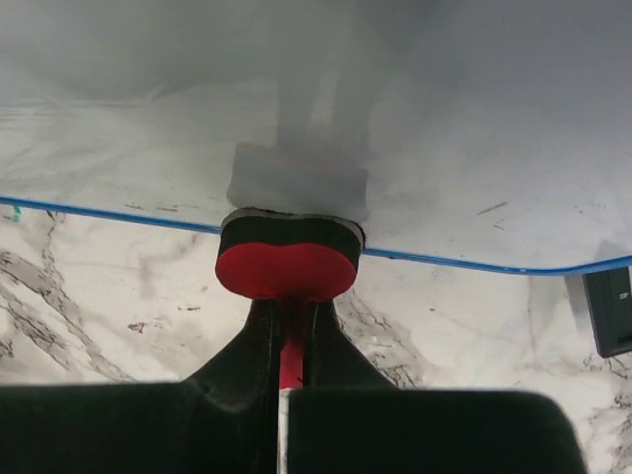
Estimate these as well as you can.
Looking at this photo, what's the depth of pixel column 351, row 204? 11.5 centimeters
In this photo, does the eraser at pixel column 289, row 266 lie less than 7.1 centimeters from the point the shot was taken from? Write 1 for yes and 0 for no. 0
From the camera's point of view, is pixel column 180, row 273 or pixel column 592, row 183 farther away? Pixel column 180, row 273
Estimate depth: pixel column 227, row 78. 7.8 centimeters
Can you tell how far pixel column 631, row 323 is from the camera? 18.0 centimeters
